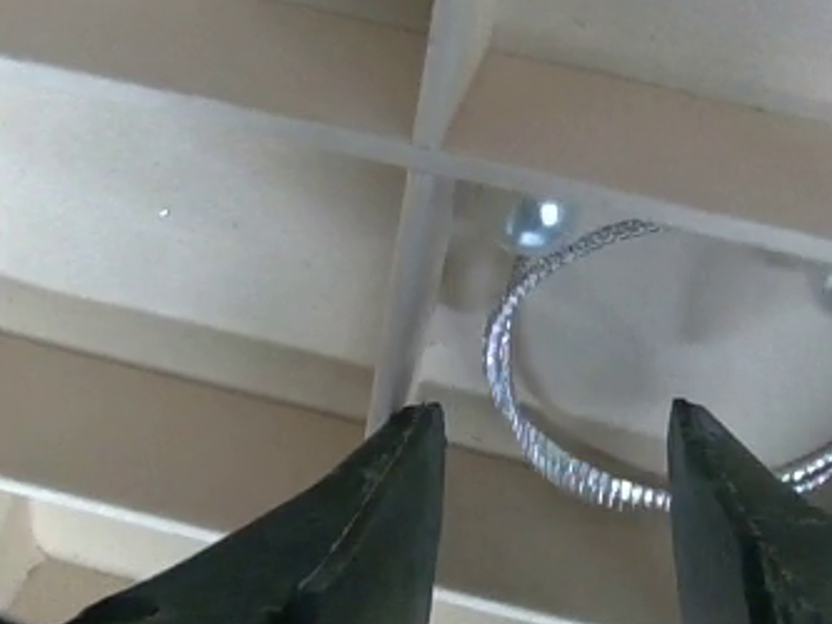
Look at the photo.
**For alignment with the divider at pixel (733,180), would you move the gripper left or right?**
Right.

